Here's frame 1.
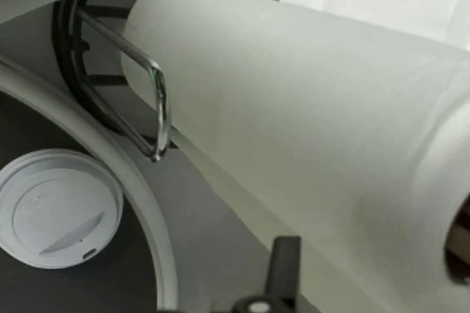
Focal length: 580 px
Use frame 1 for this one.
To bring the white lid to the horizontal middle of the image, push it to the right.
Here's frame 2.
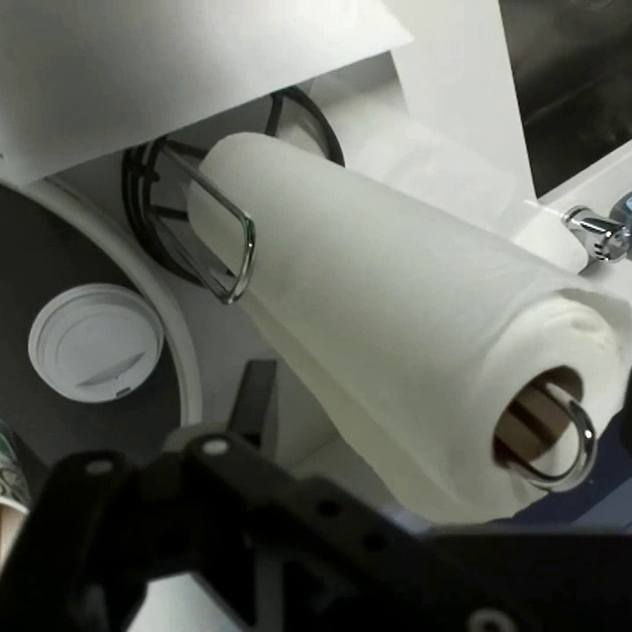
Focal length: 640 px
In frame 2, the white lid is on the left.
